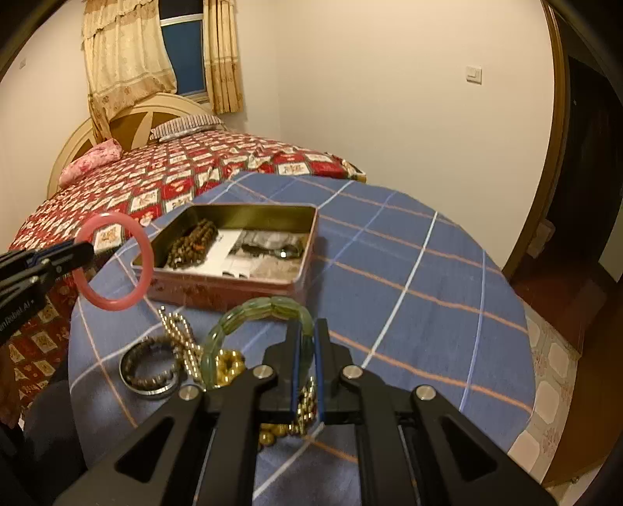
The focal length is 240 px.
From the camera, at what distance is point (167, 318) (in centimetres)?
21.9

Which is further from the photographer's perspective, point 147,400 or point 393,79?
point 393,79

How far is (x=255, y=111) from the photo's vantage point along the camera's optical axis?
2144mm

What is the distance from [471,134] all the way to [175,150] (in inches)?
62.83

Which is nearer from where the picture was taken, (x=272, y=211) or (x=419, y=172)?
(x=272, y=211)

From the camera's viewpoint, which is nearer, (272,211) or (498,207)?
(272,211)

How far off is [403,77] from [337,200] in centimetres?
128.6

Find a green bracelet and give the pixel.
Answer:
(253, 311)

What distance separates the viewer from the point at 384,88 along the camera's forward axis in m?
1.15

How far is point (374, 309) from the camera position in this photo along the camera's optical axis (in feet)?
0.75

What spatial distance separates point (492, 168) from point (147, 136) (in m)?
2.64

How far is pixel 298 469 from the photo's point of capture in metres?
0.12

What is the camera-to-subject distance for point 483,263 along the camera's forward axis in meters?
0.26

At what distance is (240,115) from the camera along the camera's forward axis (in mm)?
2086

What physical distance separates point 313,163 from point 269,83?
86.90 inches

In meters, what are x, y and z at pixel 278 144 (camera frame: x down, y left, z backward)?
(-0.513, 0.110, -0.915)

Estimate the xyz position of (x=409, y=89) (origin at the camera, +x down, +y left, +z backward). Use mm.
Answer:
(-1040, -626, -1023)

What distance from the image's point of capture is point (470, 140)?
0.89 meters
